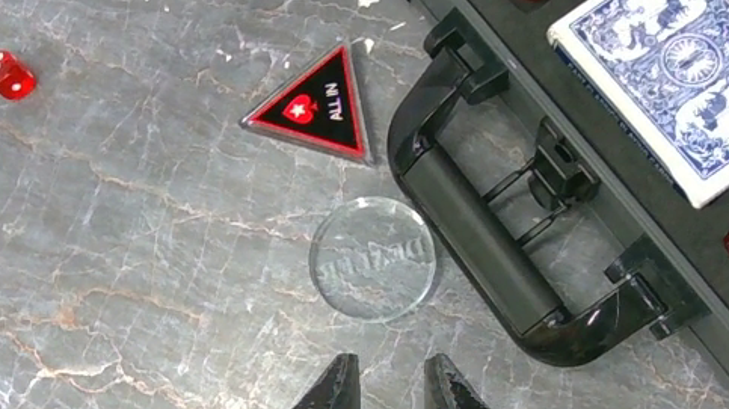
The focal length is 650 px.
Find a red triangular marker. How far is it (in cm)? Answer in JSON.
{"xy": [310, 112], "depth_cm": 31.2}
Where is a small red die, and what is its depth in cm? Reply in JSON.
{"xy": [8, 74], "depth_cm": 32.5}
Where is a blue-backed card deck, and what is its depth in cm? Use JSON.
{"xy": [692, 67], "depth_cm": 24.1}
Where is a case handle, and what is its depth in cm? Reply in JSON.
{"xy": [563, 338], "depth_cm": 26.0}
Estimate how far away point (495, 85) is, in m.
0.265
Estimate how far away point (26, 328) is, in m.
0.313
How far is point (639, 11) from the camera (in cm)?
24.9
